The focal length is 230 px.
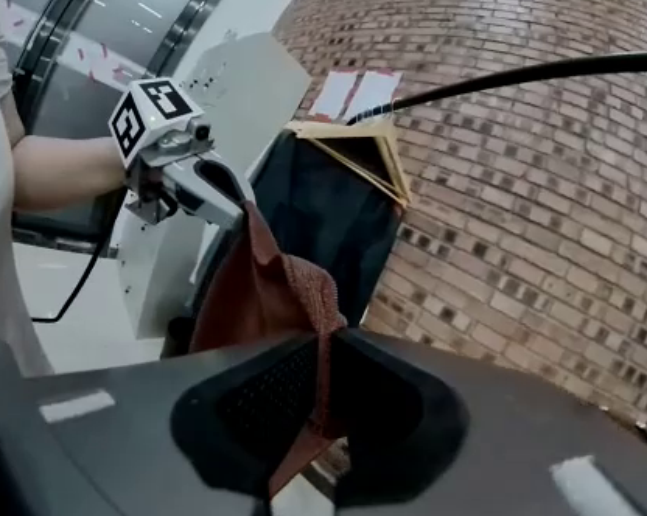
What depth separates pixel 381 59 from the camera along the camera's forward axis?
0.903 meters

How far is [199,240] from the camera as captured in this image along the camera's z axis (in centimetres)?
121.4

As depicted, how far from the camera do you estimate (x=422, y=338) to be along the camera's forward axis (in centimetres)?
80.0

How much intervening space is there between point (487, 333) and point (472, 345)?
6.6 cm

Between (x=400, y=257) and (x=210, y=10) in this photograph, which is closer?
(x=400, y=257)

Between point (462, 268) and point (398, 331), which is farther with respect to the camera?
point (398, 331)

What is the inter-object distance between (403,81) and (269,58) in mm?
689

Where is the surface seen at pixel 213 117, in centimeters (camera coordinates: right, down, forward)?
(-52.6, -64.1, 91.8)

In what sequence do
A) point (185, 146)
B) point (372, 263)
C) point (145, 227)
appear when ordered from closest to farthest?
point (185, 146) < point (372, 263) < point (145, 227)

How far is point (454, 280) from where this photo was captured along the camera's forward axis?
74.7cm

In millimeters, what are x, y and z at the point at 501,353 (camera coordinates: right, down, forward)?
(568, 334, 648)

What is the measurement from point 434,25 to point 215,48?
1.353 m

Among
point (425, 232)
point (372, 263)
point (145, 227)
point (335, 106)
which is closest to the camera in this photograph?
point (372, 263)

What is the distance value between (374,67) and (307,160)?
883 mm

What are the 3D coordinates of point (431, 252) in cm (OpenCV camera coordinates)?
(38.3, -1.1, 79.3)

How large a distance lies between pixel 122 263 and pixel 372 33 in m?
2.308

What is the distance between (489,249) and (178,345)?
1.494 m

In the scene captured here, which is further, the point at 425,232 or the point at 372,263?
the point at 425,232

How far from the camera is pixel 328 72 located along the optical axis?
1087 mm

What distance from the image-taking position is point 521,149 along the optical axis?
606 mm

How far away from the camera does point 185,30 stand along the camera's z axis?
1.153 m

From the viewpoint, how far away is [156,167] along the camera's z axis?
188 millimetres

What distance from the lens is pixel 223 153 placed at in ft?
3.449
